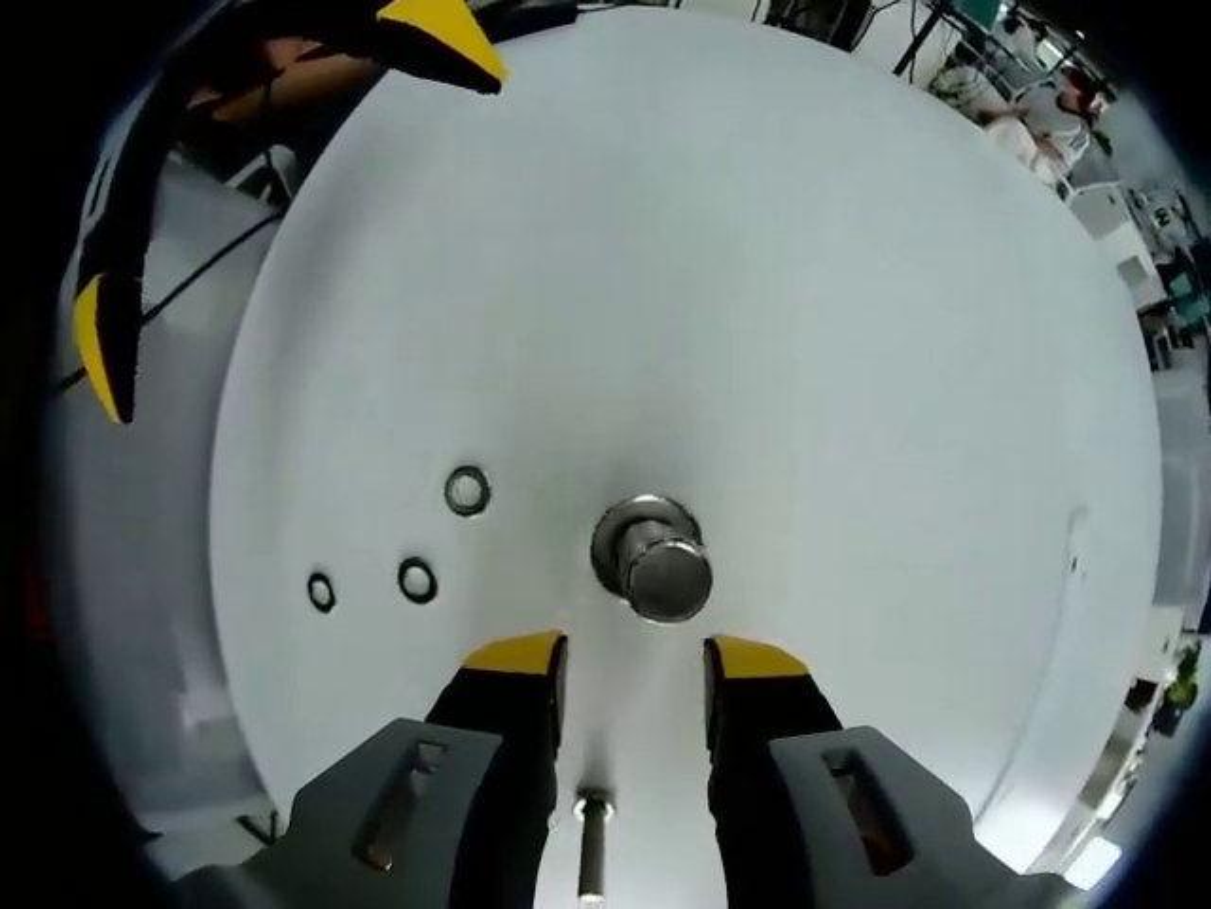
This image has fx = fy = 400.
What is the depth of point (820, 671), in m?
0.137
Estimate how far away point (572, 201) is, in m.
0.154
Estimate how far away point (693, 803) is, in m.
0.130
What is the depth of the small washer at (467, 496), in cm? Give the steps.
Actual span ≈ 1.9 cm
Opposite edges: (467, 464), (467, 516)
Span in the image = 516 − 464 = 52 px
Distance = focal length × actual span ÷ span in the image = 400 × 1.9 ÷ 52 = 14.6 cm
